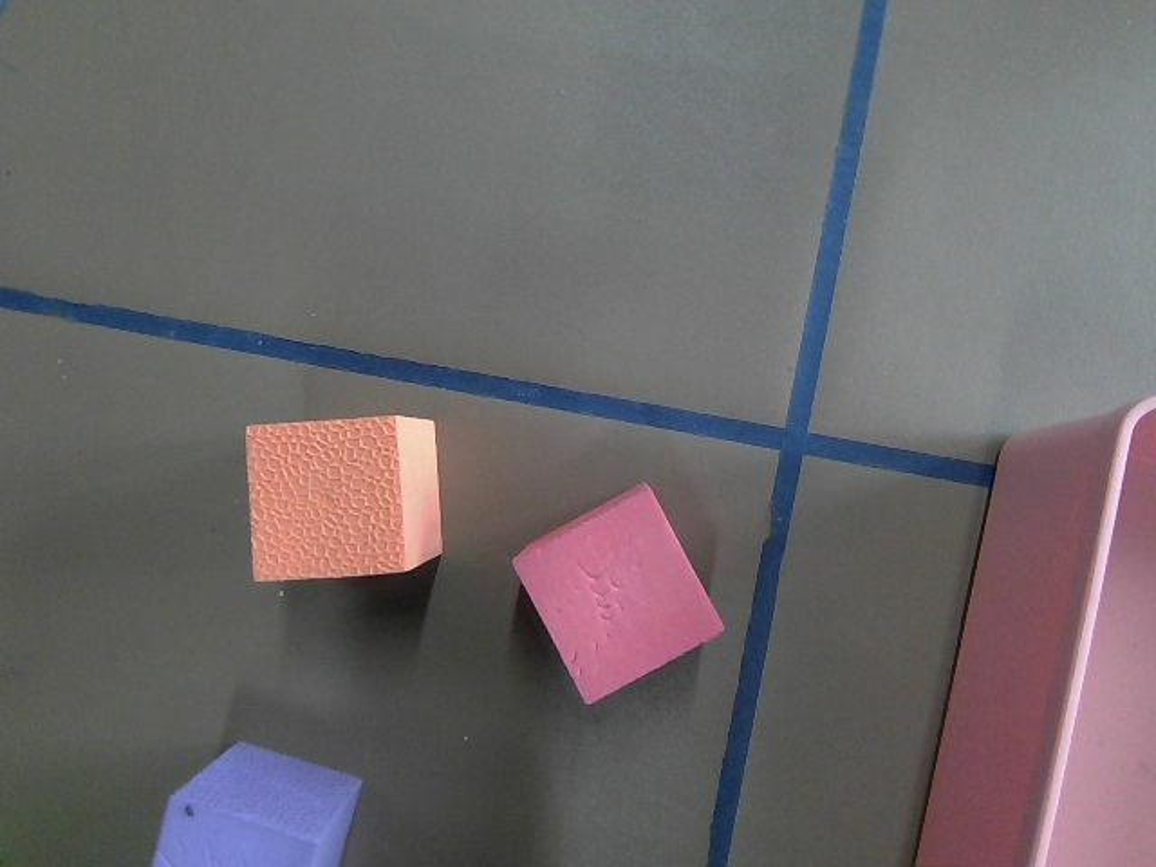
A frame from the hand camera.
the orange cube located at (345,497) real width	0.078 meters
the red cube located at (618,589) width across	0.060 meters
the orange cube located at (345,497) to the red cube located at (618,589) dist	0.109 meters
